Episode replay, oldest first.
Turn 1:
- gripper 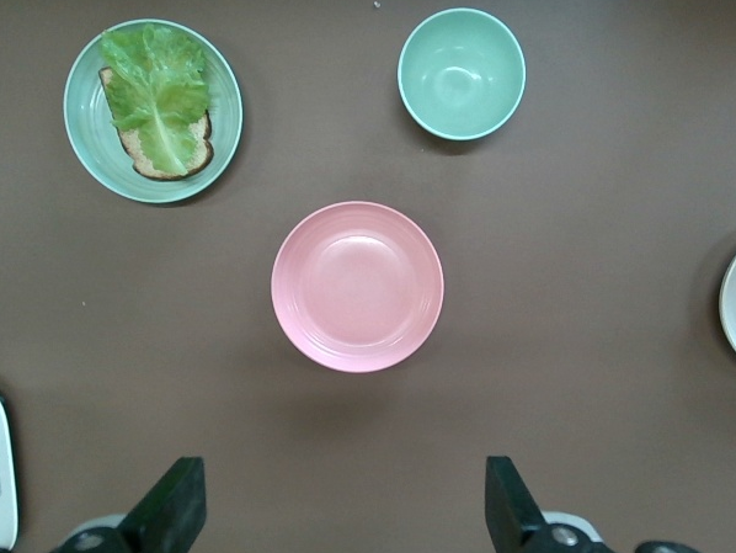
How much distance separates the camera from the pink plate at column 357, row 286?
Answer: 0.575 m
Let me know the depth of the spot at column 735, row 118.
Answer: 0.555 m
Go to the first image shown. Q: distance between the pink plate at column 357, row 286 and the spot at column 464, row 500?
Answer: 0.303 m
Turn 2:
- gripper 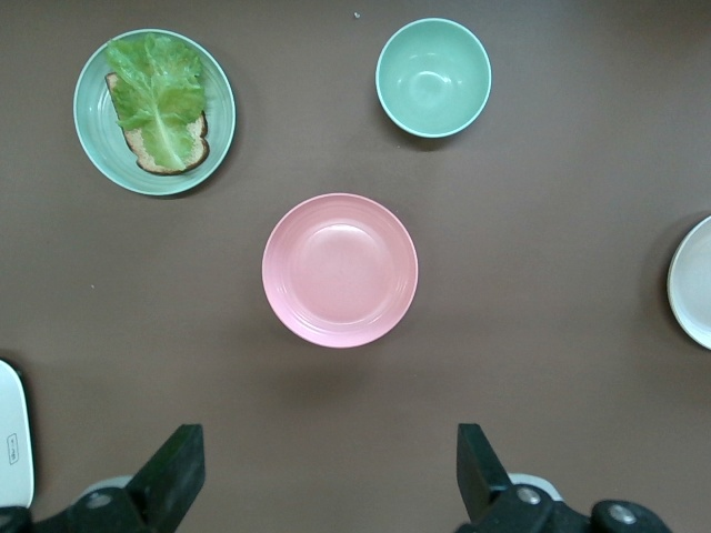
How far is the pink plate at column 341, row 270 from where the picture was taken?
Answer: 0.573 m
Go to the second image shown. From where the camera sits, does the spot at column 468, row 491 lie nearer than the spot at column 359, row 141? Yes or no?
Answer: yes
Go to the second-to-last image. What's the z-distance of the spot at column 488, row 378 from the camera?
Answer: 0.581 m
